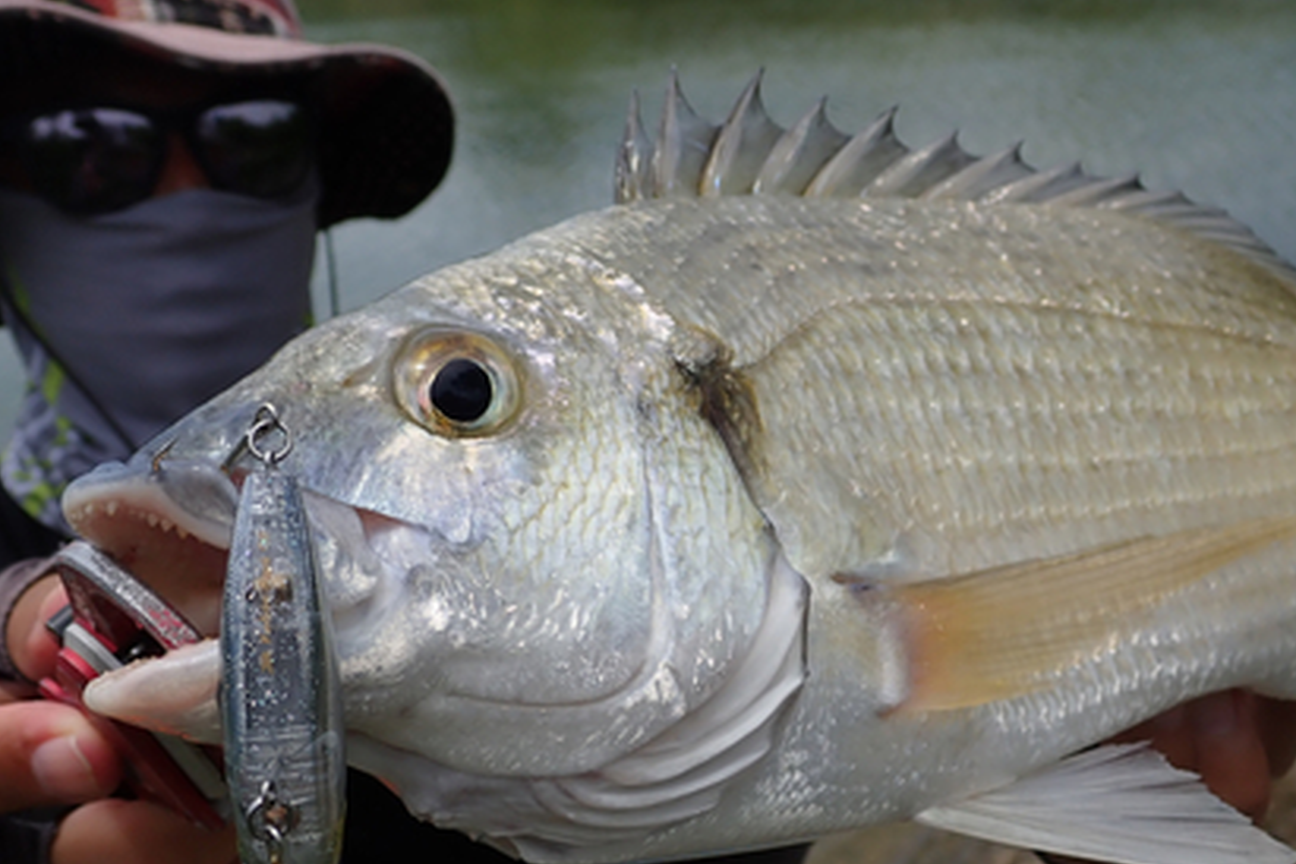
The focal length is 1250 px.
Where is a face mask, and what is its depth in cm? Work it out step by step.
Location: (134, 316)
Edge pixels: (1, 461), (316, 193)
Size in the image = sqrt((316 - 1)^2 + (461 - 193)^2) = 414 px
True size ≈ 18.4 cm
Distance from the camera = focal length * true size / size in the image = 1250 * 18.4 / 414 = 55.6 cm
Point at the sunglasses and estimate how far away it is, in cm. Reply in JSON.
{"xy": [143, 149], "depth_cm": 55.5}
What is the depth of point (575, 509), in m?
0.29
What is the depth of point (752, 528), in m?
0.31
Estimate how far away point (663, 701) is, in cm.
29.1
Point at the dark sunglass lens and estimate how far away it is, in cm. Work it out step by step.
Location: (93, 159)
Edge pixels: (23, 159), (162, 159)
Size in the image = 162 - 23 = 139 px
True size ≈ 6.0 cm
Distance from the camera = focal length * true size / size in the image = 1250 * 6.0 / 139 = 54.0 cm
